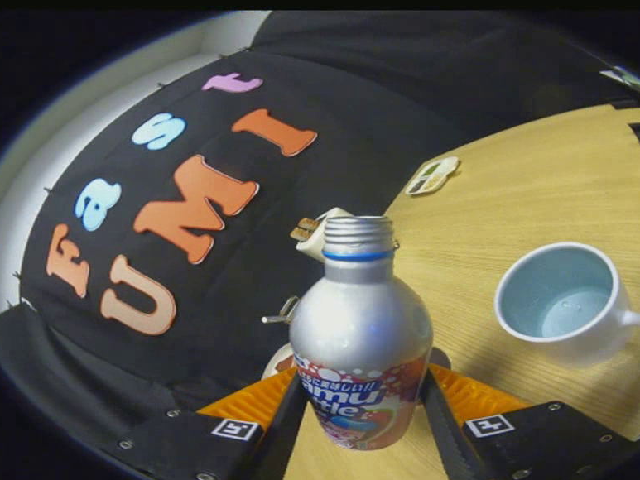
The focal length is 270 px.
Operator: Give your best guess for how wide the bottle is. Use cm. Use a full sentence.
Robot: In reality, the bottle is 5.7 cm wide.
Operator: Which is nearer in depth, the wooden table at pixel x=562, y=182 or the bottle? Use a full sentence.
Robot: Checking the wooden table against the bottle, the one with less depth is the bottle.
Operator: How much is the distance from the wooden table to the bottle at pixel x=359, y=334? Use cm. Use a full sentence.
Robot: From the wooden table to the bottle it is 27.5 cm.
